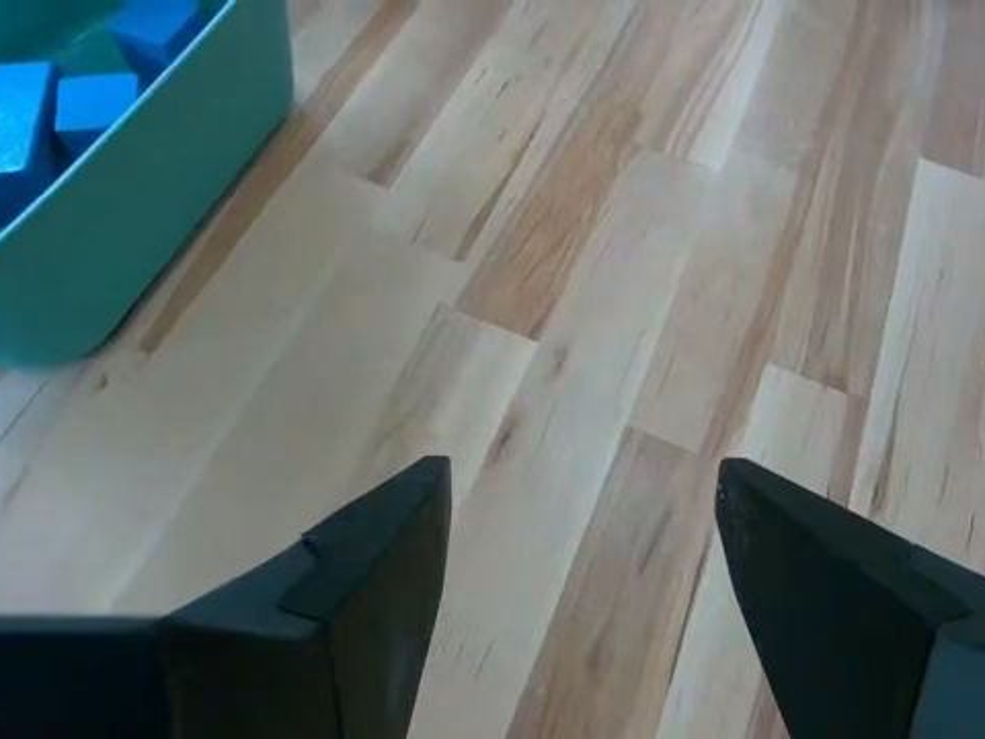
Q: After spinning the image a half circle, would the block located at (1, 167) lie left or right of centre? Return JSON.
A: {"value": "right"}
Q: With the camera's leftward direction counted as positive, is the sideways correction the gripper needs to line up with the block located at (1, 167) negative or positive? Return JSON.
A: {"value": "positive"}
